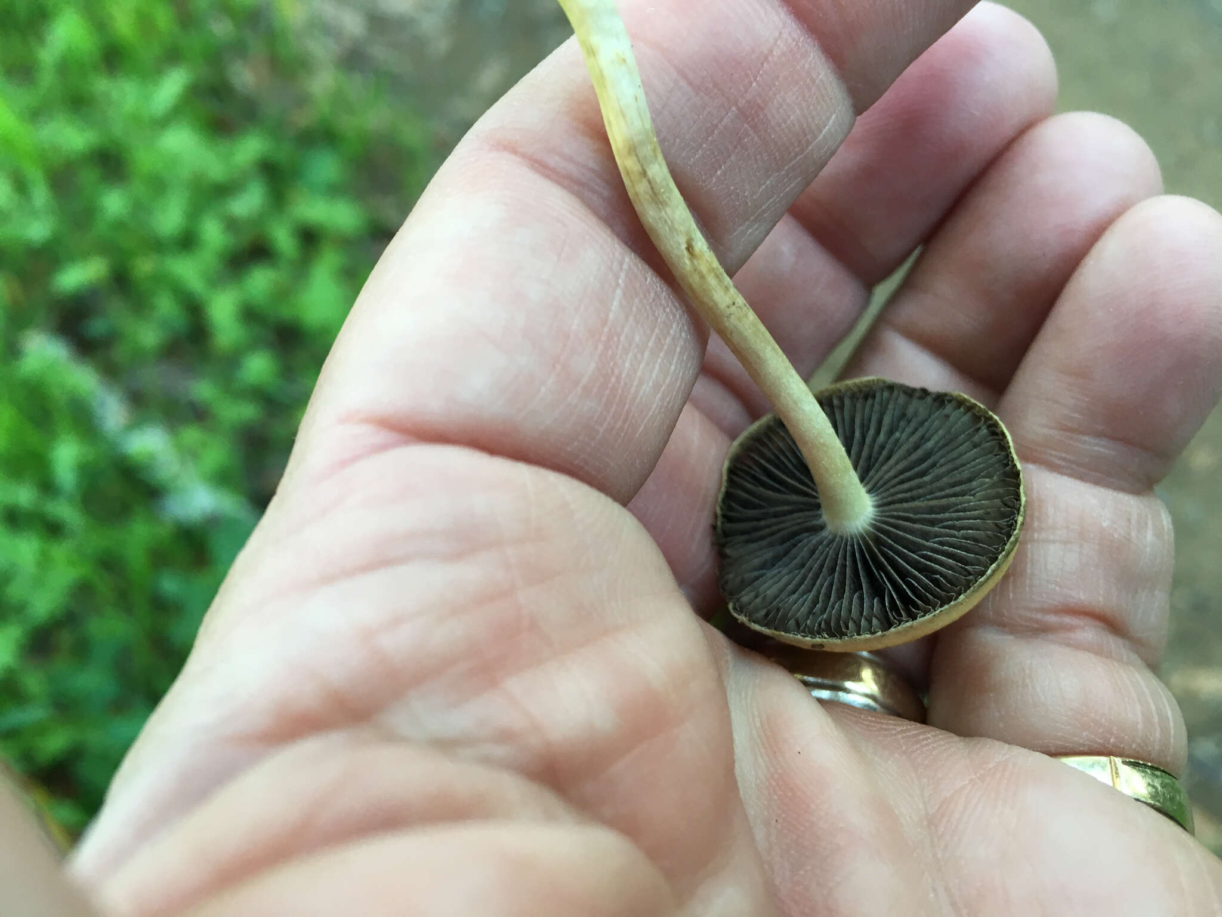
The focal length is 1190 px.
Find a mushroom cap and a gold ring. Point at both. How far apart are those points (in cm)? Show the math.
Mushroom cap: at (902, 538), depth: about 10.0 cm
Gold ring: at (851, 680), depth: about 10.4 cm
Gap across the image: about 1.3 cm
Depth gap = 10.4 - 10.0 = 0.4 cm
Distance = sqrt(gap across the image^2 + depth gap^2) = sqrt(1.3^2 + 0.4^2) = 1.4 cm
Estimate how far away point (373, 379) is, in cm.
8.1
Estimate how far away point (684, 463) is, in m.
0.108
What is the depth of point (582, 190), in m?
0.091
